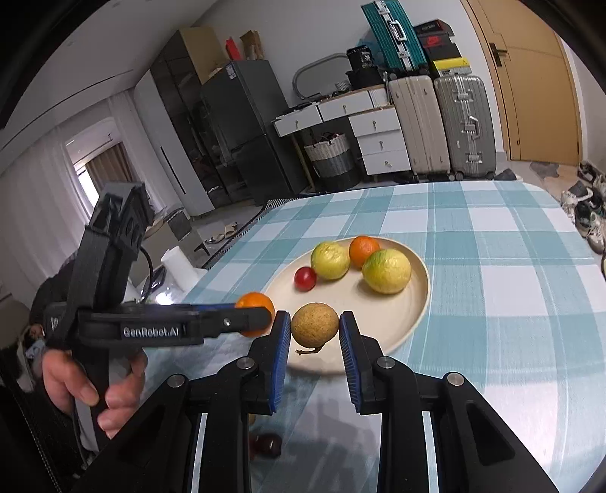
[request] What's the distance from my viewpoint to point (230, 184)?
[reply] Depth: 251.0 centimetres.
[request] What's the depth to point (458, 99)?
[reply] It's 97.3 centimetres away.
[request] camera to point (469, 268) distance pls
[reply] 23.4 centimetres from the camera.
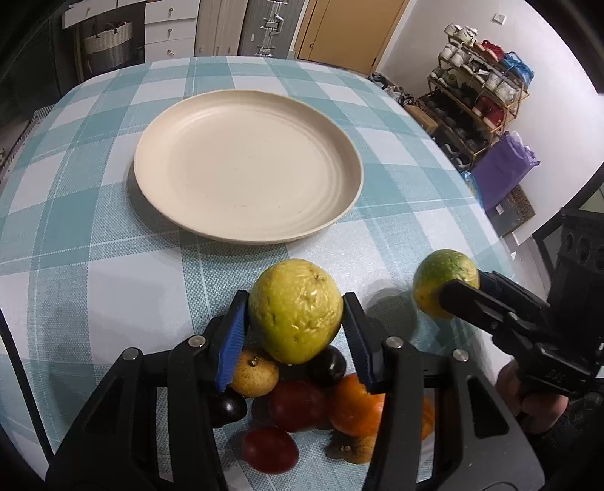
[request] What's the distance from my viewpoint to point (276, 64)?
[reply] Depth: 36.7 centimetres.
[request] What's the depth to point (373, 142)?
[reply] It's 28.3 centimetres away.
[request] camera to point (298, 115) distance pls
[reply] 23.6 centimetres from the camera.
